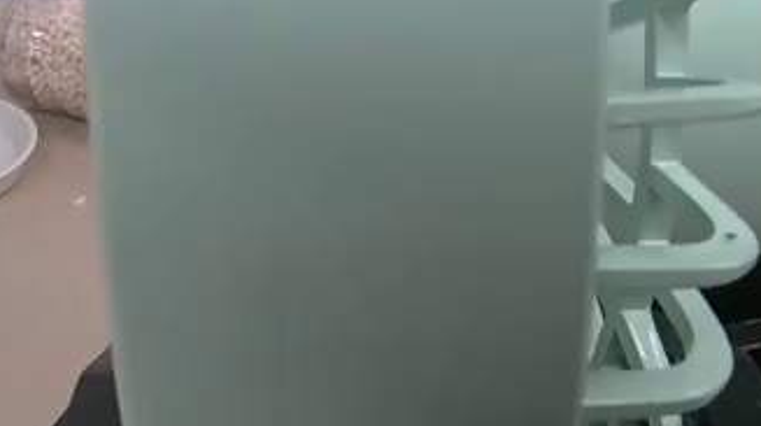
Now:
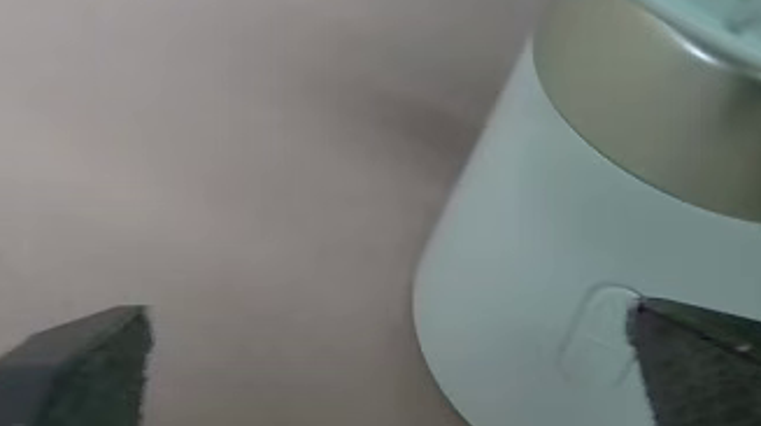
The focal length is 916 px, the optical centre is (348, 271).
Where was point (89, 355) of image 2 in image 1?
on the gripper
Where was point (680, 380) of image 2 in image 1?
on the gripper
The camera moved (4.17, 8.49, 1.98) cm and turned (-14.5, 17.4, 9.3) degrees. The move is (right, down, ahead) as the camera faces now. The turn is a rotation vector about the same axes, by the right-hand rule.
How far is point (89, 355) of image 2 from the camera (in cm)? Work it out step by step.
In image 1: it moves with the camera, so can't triangulate
Depth by eye ≈ 8.0 cm
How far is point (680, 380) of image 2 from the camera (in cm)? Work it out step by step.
In image 1: it moves with the camera, so can't triangulate
Depth by eye ≈ 9.5 cm
